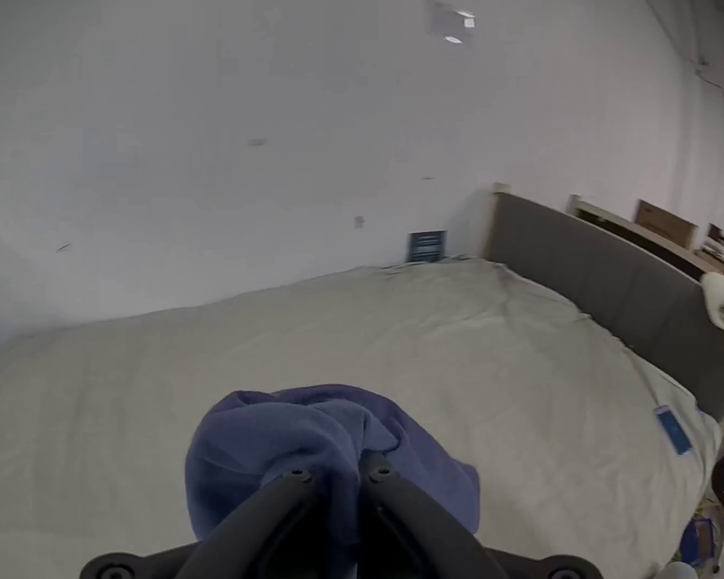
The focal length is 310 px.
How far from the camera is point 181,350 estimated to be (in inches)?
26.30

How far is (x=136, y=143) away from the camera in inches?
25.05

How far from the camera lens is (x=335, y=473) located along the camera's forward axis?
8.8 cm

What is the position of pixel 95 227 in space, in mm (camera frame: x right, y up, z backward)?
(-769, 204, -667)

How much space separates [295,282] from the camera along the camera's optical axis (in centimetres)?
104.9

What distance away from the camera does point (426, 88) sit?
3.084 feet

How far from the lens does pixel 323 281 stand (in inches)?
40.51

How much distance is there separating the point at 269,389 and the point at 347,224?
0.649 metres

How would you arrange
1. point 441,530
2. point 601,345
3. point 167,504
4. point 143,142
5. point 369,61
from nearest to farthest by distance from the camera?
point 441,530
point 167,504
point 143,142
point 601,345
point 369,61

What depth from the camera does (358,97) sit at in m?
0.865

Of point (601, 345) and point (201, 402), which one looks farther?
point (601, 345)

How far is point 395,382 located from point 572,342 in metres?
0.552

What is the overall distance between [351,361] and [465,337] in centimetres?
31.1

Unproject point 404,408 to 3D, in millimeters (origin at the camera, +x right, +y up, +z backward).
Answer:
(84, -226, -555)

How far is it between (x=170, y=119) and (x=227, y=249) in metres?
0.434

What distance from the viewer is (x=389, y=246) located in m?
1.166

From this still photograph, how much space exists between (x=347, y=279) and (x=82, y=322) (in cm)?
93.3

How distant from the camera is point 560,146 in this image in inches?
52.83

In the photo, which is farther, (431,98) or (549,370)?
(431,98)

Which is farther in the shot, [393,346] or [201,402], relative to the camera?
[393,346]

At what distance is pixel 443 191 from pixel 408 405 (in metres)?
0.891

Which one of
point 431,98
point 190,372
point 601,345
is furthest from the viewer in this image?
point 431,98

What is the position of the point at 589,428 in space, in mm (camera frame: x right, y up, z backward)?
(495, -281, -498)
